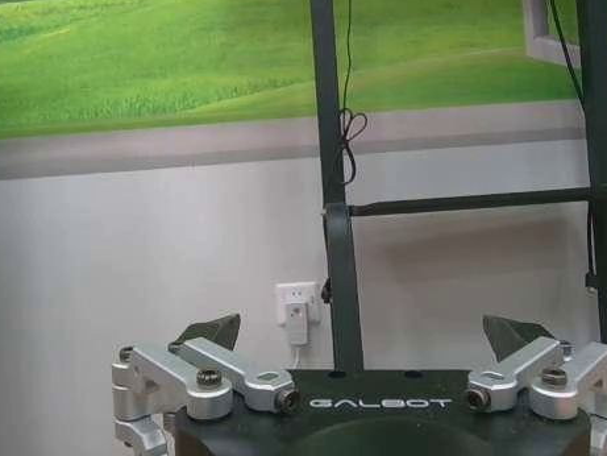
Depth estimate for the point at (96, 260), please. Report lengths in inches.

about 42.9 inches

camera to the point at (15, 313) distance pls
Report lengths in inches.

about 43.3 inches

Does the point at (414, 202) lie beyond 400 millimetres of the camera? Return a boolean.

true

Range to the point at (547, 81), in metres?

about 1.026 metres

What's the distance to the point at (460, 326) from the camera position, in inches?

about 41.7 inches

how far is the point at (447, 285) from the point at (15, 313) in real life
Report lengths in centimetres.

about 89.1 centimetres

